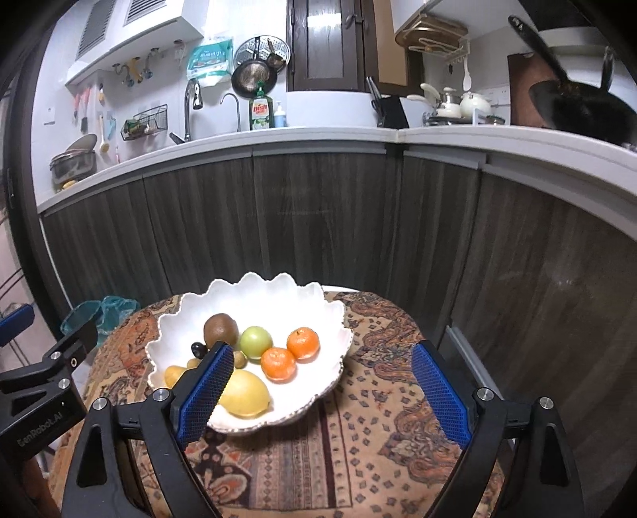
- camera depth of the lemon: 23.4 cm
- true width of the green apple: 4.0 cm
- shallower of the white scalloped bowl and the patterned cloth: the patterned cloth
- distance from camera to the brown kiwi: 32.3 cm
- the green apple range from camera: 31.1 cm
